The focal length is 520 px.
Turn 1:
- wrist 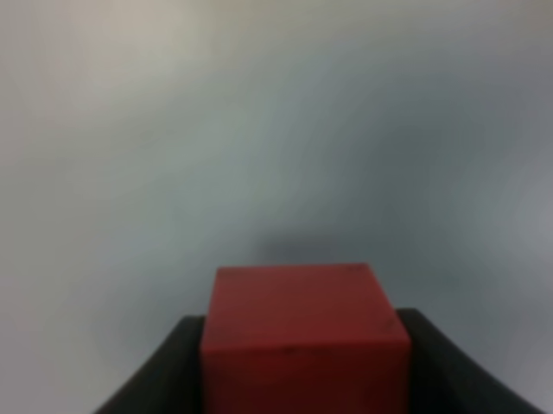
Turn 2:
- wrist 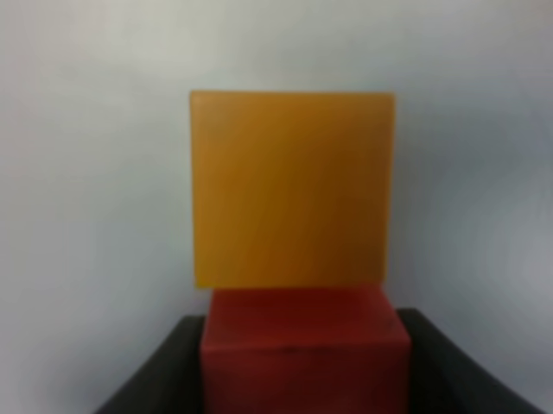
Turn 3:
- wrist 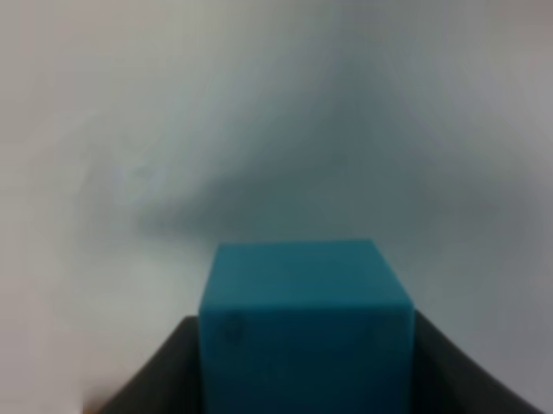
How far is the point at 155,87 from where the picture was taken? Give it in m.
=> 0.176
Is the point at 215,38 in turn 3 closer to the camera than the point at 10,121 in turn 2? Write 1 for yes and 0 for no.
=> 0
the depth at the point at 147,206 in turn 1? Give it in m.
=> 0.175
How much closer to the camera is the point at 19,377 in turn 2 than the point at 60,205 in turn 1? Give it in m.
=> 0.026
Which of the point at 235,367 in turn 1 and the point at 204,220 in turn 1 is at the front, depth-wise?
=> point at 235,367 in turn 1
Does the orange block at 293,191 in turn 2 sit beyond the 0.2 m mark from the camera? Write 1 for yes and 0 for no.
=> 0
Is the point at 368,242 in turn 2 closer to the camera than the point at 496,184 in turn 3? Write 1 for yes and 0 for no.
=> 1
